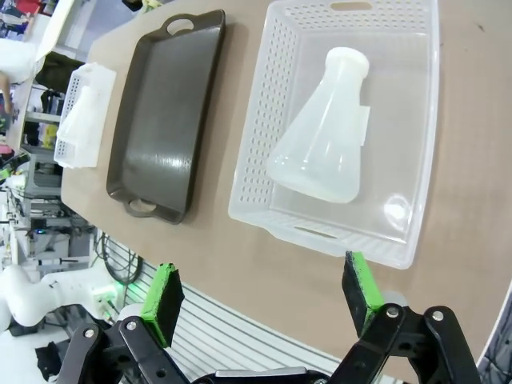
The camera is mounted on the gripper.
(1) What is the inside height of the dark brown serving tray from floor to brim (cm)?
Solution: 2.8 centimeters
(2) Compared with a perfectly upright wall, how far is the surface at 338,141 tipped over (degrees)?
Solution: 41 deg
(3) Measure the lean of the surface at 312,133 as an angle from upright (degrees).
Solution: 63 deg
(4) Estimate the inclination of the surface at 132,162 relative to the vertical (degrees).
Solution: 87 deg
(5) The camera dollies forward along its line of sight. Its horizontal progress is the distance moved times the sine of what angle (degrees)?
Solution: 34 deg
